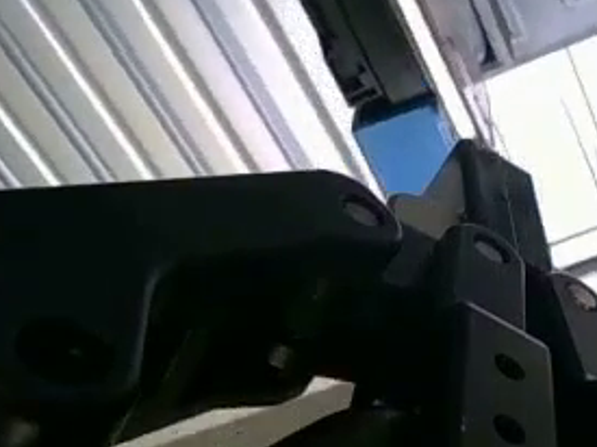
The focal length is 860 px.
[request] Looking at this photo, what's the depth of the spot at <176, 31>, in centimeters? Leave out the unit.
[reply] 35.2
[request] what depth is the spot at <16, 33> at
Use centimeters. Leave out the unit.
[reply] 36.3
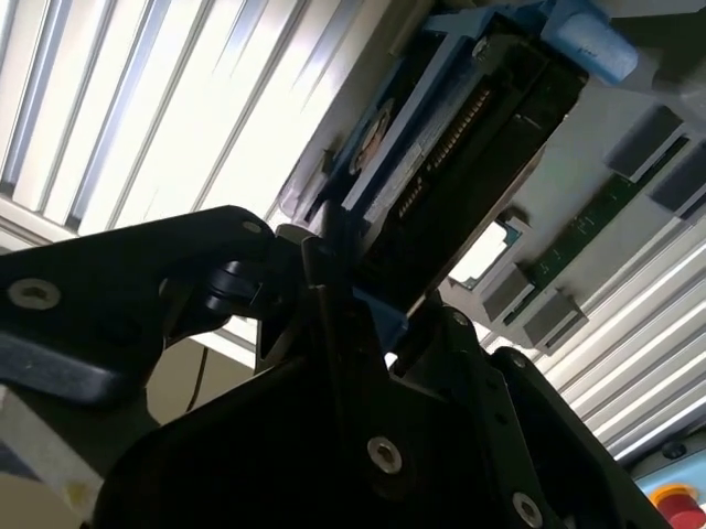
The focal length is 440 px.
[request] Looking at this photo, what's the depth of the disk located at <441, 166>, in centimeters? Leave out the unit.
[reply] 11.3
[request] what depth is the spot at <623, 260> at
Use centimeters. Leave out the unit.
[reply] 27.3
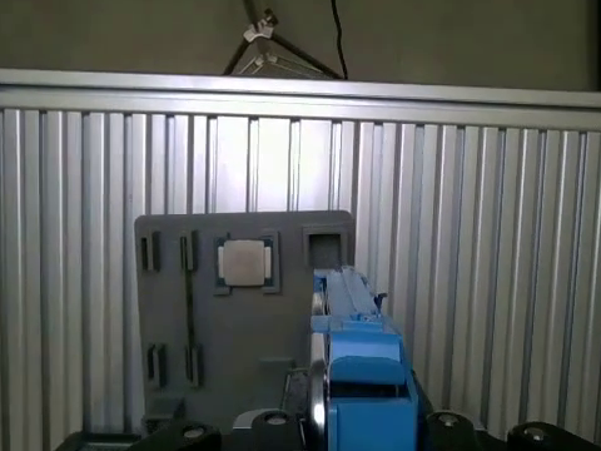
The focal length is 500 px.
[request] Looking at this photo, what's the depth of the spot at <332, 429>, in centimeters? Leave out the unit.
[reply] 11.2
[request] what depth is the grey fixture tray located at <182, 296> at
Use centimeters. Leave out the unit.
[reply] 46.9
